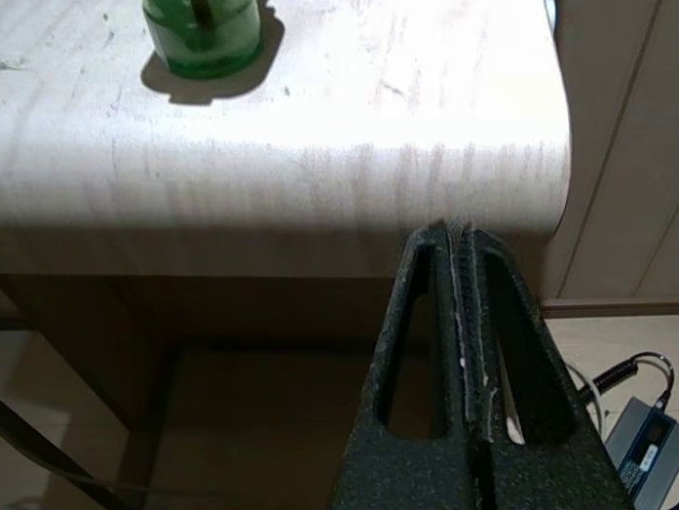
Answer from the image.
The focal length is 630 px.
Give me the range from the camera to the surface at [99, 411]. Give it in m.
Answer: Around 1.060 m.
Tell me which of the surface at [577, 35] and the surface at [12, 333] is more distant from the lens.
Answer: I'd go with the surface at [12, 333].
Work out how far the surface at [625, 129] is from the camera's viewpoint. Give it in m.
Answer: Close to 0.740 m.
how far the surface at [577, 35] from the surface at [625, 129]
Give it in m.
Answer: Roughly 0.160 m.
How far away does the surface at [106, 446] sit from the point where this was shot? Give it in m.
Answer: About 1.025 m from the camera.
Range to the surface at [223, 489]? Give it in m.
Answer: 0.968 m.
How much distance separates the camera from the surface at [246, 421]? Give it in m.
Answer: Roughly 1.022 m from the viewpoint.
